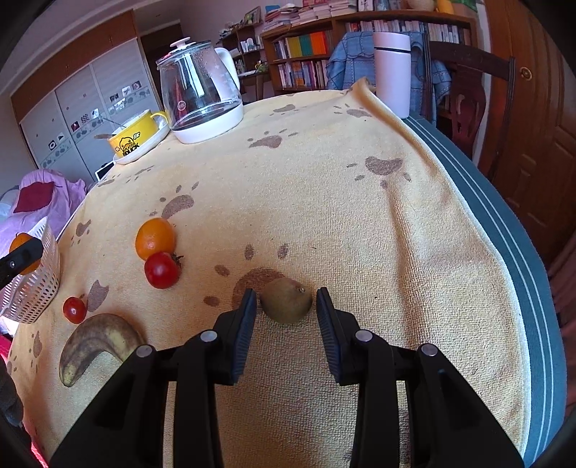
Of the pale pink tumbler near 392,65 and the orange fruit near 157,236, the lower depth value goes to the orange fruit.
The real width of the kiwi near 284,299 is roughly 2.7 cm.
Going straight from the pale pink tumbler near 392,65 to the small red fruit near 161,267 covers 40.9 cm.
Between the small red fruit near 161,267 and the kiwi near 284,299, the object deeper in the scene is the small red fruit.
